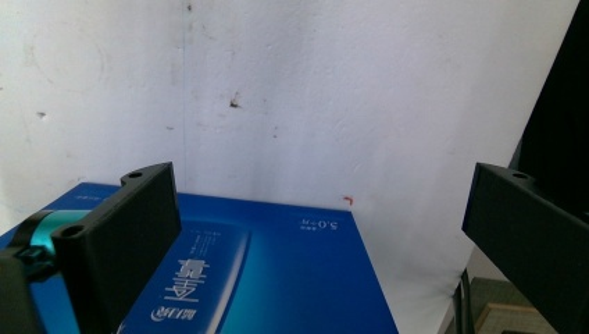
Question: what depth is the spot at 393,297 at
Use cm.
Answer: 34.0 cm

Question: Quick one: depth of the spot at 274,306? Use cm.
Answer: 17.2 cm

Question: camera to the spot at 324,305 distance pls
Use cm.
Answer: 18.0 cm

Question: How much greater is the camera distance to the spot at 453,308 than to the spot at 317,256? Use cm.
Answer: 13.2 cm

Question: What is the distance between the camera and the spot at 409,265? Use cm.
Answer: 32.3 cm

